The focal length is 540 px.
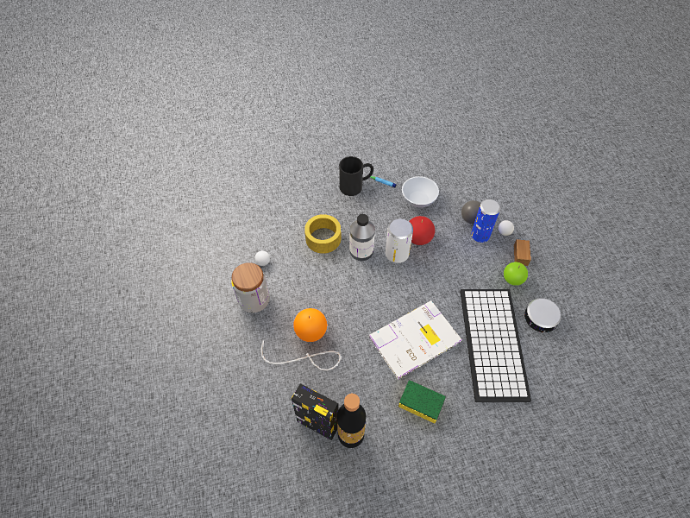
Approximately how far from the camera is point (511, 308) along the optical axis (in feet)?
4.599

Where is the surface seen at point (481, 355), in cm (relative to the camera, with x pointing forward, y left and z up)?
(132.9, -33.4, -23.5)

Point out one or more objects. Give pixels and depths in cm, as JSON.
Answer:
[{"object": "book", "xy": [415, 339], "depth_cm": 135.6}, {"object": "keyboard", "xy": [494, 346], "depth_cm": 134.0}, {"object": "ball", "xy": [470, 211], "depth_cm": 152.1}]

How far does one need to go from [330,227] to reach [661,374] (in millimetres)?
919

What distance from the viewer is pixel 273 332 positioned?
1380mm

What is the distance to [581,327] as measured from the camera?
1387 mm

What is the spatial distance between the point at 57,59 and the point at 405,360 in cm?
168.3

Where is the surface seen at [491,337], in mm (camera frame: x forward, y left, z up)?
(1357, -365, -195)

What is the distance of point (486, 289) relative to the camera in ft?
4.702

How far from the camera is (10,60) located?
6.502 feet

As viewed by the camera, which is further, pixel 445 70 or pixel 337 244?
pixel 445 70

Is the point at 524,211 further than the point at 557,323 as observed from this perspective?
Yes

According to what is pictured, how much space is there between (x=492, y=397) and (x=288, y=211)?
2.498 ft

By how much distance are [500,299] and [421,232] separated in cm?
27.1

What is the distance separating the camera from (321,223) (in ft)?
5.059

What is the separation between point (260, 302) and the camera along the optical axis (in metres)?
1.379

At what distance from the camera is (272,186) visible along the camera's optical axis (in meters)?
1.650

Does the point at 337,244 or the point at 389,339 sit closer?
the point at 389,339
